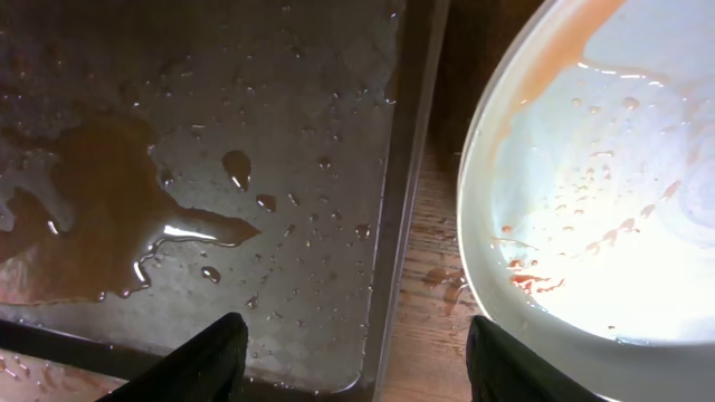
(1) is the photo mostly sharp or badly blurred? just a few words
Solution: mostly sharp, slight softness
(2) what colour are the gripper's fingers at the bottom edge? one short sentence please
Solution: the gripper's fingers are black.
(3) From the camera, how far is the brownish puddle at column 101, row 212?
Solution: 20.3 centimeters
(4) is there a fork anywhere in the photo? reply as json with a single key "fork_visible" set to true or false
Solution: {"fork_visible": false}
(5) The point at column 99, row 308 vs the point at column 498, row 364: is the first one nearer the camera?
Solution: No
